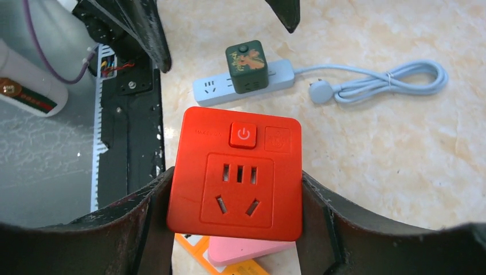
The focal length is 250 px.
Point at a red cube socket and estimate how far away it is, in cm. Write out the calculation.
Position in the image: (236, 190)
Endpoints: (175, 169), (301, 179)
Apparent size = √((301 − 175)² + (179 − 169)²) = 126 px
Actual size ≈ 5.8 cm
Distance = focal length × actual size / apparent size = 250 × 5.8 / 126 = 11.5 cm
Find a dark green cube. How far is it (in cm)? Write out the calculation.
Position in the image: (245, 55)
Endpoints: (242, 43), (253, 90)
Apparent size = √((253 − 242)² + (90 − 43)²) = 48 px
Actual size ≈ 7.3 cm
Distance = focal length × actual size / apparent size = 250 × 7.3 / 48 = 38.0 cm
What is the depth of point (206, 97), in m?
0.423
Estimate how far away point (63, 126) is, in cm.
46.8
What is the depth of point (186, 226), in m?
0.102
